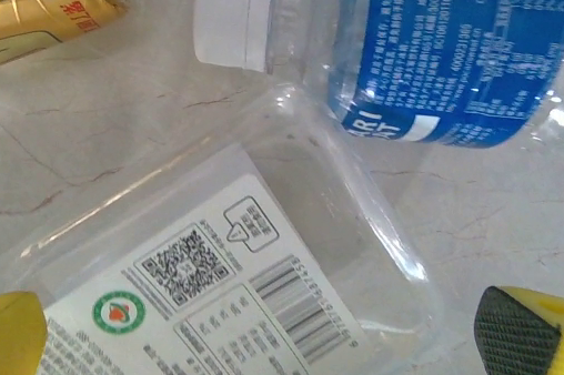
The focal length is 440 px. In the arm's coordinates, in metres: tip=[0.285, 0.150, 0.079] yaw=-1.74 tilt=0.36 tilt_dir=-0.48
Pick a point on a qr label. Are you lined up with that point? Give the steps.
Qr label: pixel (204, 296)
Spot straight below the gripper: (252, 279)
Error right in the image ≈ -0.012 m
Error up in the image ≈ -0.004 m
Image right, in the arm's axes = (cos(yaw), sin(yaw)) = (cos(-1.74), sin(-1.74)) = (-0.168, -0.986)
Image up, in the arm's axes = (-sin(yaw), cos(yaw)) = (0.986, -0.168)
Move = error right × image right + error up × image up = -0.012 × (-0.168, -0.986) + (-0.004) × (0.986, -0.168) = (-0.002, 0.013) m
Target = tip + move = (0.285, 0.150) + (-0.002, 0.013) = (0.283, 0.163) m
Length of the move = √((-0.002)² + 0.013²) = 0.013 m
Lined up (within 0.02 m)? 0.013 < 0.02, so yes
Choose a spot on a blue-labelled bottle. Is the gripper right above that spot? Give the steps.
Blue-labelled bottle: pixel (459, 26)
Spot straight below the gripper: (252, 279)
Error right in the image ≈ 0.045 m
Error up in the image ≈ 0.061 m
Image right, in the arm's axes = (cos(yaw), sin(yaw)) = (cos(-1.74), sin(-1.74)) = (-0.168, -0.986)
Image up, in the arm's axes = (-sin(yaw), cos(yaw)) = (0.986, -0.168)
Move = error right × image right + error up × image up = 0.045 × (-0.168, -0.986) + 0.061 × (0.986, -0.168) = (0.053, -0.055) m
Target = tip + move = (0.285, 0.150) + (0.053, -0.055) = (0.338, 0.095) m
Length of the move = √(0.053² + (-0.055)²) = 0.076 m
Lined up (within 0.02 m)? 0.076 ≥ 0.02, so no
